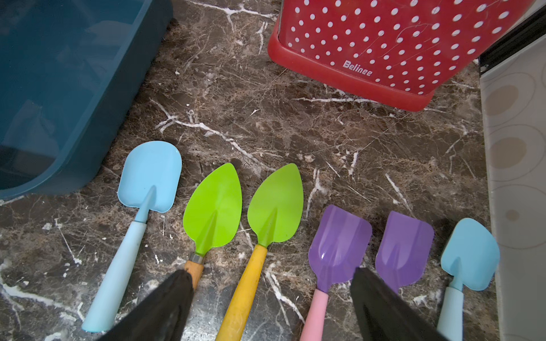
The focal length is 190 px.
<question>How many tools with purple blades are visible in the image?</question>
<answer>Two tools</answer>
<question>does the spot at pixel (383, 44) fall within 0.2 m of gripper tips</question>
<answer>No</answer>
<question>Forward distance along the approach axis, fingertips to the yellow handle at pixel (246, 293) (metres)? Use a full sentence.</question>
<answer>Moving straight along its axis, the tool tip reaches the level of the yellow handle at pixel (246, 293) after 0.073 m.</answer>
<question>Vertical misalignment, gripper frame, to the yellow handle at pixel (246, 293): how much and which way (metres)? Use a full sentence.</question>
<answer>In the eye-in-hand camera, the up/down gap between the gripper's aim and the yellow handle at pixel (246, 293) is 0.126 m down.</answer>
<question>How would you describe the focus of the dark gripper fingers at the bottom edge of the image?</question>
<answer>The dark gripper fingers appear blurred and out of focus.</answer>
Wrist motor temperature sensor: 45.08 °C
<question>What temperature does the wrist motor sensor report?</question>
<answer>The wrist motor sensor reports a temperature of 45.08 °C.</answer>
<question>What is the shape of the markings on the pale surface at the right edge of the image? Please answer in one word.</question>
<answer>Circular</answer>
